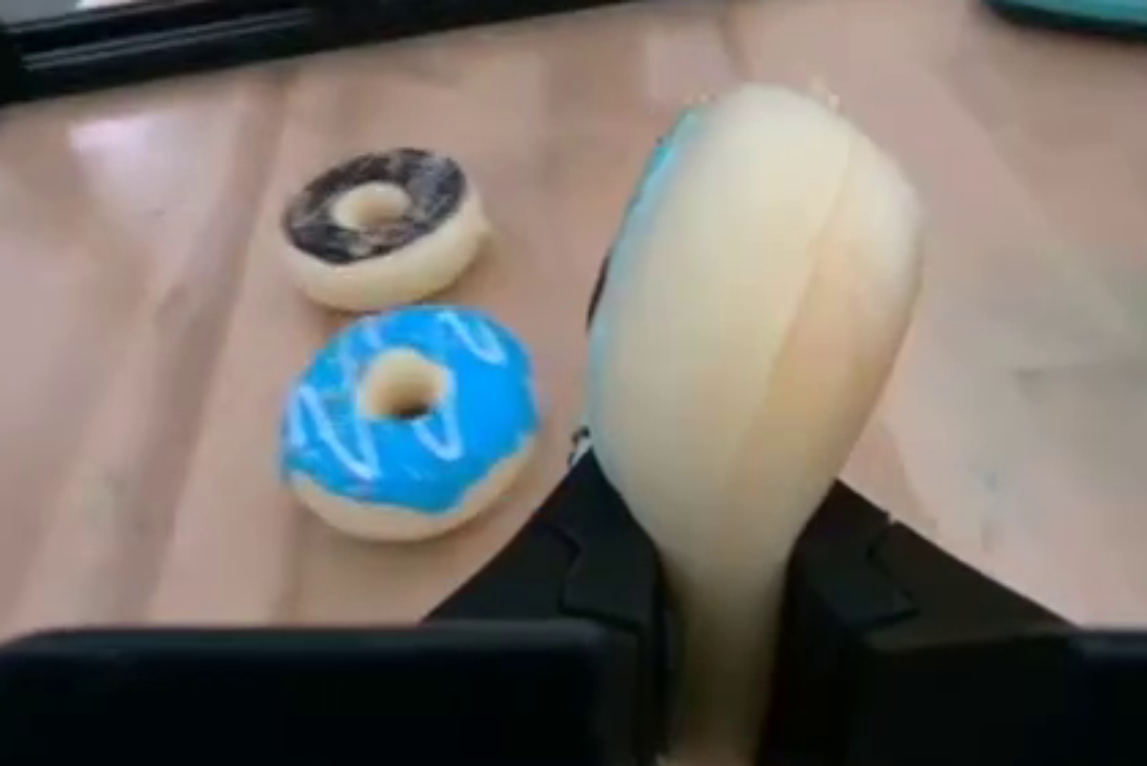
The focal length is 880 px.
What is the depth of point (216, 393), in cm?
32.7
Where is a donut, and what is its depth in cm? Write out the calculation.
Pixel: (410, 402)
Edges: (284, 423), (535, 423)
Apparent span = 535 − 284 = 251 px
Physical span ≈ 7.8 cm
Depth = focal length × physical span / apparent span = 880 × 7.8 / 251 = 27.3 cm
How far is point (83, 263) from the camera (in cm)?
39.6
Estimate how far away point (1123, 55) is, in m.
0.410
